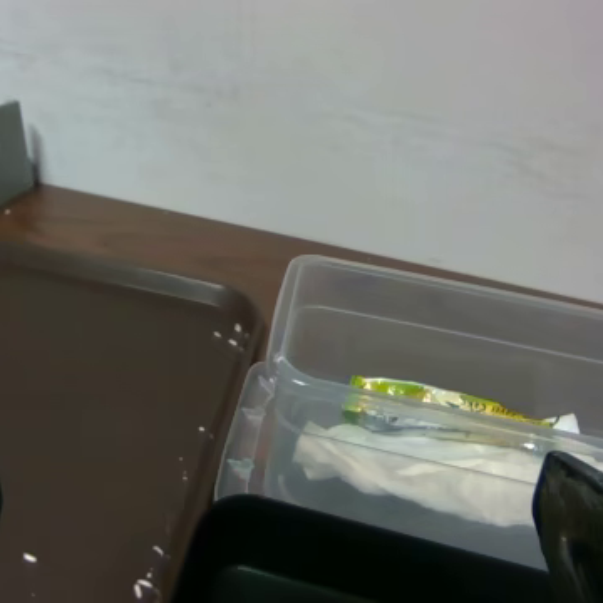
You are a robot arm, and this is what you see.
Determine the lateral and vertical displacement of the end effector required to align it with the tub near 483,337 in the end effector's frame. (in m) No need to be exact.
right by 0.14; down by 0.10
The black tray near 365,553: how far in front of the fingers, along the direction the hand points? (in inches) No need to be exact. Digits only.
4
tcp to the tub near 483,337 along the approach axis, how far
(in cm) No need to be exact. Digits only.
24
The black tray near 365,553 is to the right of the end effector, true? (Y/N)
Y
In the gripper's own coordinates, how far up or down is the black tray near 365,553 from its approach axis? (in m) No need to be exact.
down by 0.13
